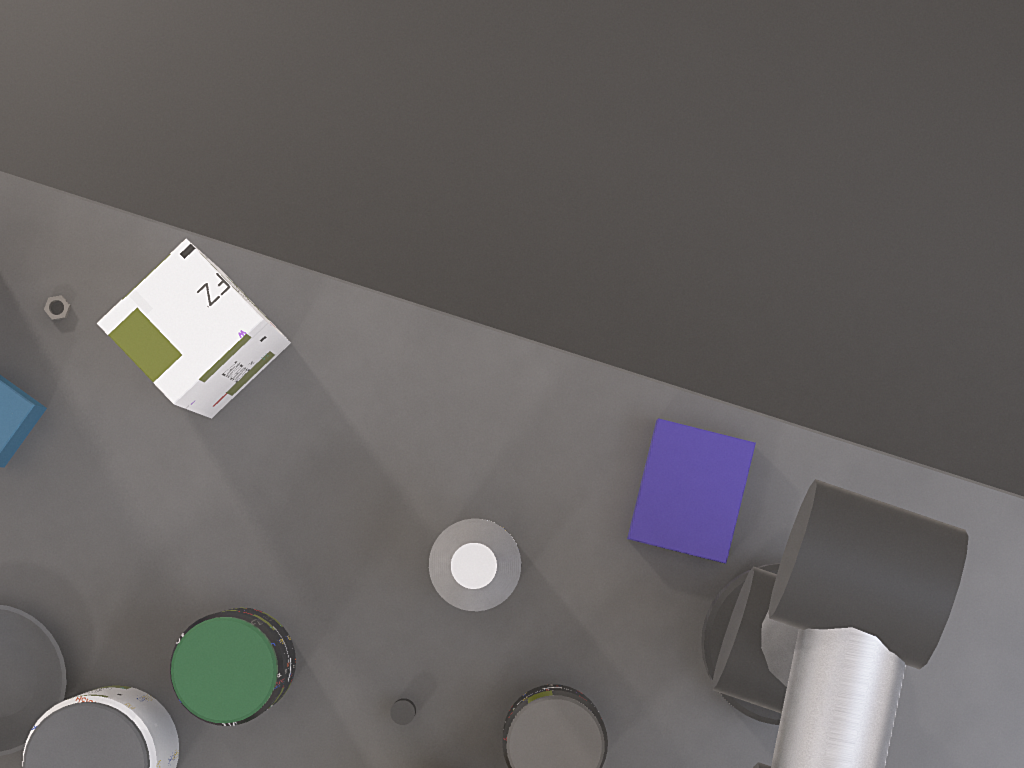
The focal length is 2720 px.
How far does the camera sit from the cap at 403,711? Close to 1.9 m.
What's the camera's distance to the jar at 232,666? I'd say 1.8 m.
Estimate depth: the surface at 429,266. Roughly 2.8 m.
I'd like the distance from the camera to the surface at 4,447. 1.9 m, roughly.
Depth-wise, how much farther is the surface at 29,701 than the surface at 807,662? About 0.3 m.
